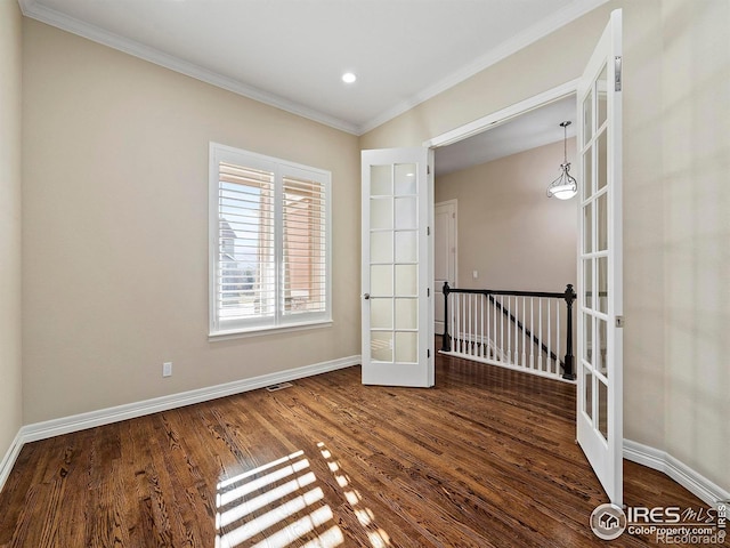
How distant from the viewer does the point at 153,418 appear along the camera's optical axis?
2668mm

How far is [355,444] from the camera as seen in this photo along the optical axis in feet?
7.38

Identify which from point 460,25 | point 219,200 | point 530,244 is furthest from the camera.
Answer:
point 530,244

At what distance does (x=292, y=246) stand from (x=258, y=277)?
1.73 feet

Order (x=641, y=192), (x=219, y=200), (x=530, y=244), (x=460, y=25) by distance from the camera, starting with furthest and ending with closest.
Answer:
(x=530, y=244), (x=219, y=200), (x=460, y=25), (x=641, y=192)

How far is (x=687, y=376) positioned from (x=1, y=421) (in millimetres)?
3737

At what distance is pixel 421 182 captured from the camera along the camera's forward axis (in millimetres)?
3383

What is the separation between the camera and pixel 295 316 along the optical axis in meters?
3.71

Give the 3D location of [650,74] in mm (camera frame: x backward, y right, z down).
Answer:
(-1981, 1687, -1175)

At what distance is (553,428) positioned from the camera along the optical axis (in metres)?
2.44

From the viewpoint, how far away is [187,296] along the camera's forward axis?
9.70 ft

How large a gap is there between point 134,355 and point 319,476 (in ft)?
6.02

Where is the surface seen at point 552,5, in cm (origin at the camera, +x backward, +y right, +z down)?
(-231, 129, -185)

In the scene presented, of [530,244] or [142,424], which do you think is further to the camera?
[530,244]

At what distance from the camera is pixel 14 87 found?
2.08m

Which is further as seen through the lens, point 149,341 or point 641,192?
point 149,341

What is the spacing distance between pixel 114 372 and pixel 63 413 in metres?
0.38

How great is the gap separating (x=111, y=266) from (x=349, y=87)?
2.66 meters

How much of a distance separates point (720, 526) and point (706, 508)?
11cm

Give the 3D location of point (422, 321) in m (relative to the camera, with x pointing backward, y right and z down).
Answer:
(-3.36, 0.58, 0.47)

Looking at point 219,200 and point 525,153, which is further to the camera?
point 525,153

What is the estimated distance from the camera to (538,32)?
251cm

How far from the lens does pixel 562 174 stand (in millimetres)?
4336
